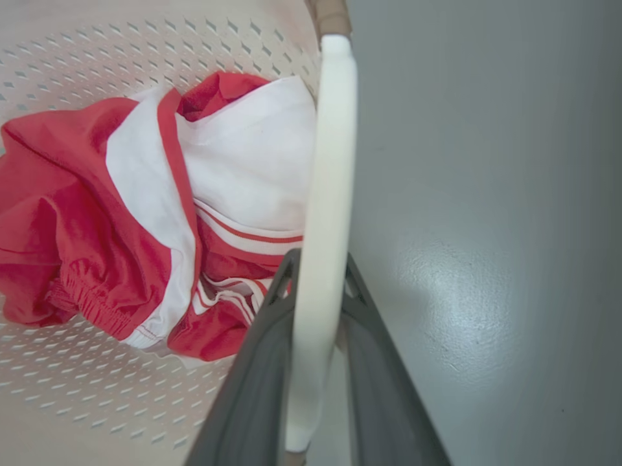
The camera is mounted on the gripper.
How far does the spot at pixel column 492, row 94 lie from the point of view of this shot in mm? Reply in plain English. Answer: In camera coordinates, the spot at pixel column 492, row 94 has a depth of 204mm.
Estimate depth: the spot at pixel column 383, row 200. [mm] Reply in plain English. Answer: In this image, the depth of the spot at pixel column 383, row 200 is roughly 213mm.
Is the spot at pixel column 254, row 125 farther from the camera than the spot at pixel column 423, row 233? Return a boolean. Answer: False
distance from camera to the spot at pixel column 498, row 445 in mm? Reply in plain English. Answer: The camera is separated from the spot at pixel column 498, row 445 by 186mm.
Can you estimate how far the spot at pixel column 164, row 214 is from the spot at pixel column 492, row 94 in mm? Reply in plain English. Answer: The estimated distance from the spot at pixel column 164, row 214 to the spot at pixel column 492, row 94 is 217mm.
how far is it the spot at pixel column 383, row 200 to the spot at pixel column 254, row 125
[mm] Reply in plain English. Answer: The distance of the spot at pixel column 383, row 200 from the spot at pixel column 254, row 125 is about 97mm.
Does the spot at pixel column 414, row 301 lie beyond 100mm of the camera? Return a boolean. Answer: True
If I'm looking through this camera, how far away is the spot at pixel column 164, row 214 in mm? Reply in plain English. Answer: In camera coordinates, the spot at pixel column 164, row 214 has a depth of 173mm.
